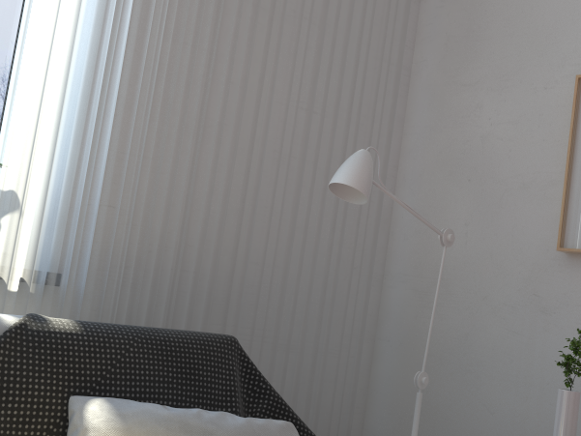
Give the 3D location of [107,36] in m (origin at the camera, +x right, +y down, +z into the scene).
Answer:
(-0.44, -0.44, 2.11)

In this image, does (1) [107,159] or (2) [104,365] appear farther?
(1) [107,159]

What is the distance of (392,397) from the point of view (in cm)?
284

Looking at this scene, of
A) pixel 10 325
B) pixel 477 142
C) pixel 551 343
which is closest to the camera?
pixel 10 325

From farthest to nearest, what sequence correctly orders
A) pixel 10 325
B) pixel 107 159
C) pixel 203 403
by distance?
pixel 107 159
pixel 203 403
pixel 10 325

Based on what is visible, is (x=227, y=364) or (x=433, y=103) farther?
(x=433, y=103)

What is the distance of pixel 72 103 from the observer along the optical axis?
2053 mm

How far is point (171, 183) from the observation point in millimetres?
2245

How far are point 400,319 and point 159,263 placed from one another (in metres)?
0.98

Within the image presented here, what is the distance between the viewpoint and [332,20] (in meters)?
2.64

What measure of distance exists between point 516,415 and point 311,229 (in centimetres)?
82

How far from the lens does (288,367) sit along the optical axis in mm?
2582

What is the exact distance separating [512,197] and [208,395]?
46.8 inches

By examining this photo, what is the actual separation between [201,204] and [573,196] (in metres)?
1.06

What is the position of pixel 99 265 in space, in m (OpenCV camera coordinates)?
(-0.47, 0.12, 2.12)

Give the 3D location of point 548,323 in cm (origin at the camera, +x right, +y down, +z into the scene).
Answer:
(75, 31, 246)

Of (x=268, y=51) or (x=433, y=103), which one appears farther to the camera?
(x=433, y=103)

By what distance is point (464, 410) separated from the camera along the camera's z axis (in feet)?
8.60

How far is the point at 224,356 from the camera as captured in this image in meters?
2.06

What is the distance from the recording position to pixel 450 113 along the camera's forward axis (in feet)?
9.39

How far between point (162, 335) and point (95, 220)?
1.15 ft

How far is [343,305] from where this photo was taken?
270 cm

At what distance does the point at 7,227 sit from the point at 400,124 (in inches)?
58.3
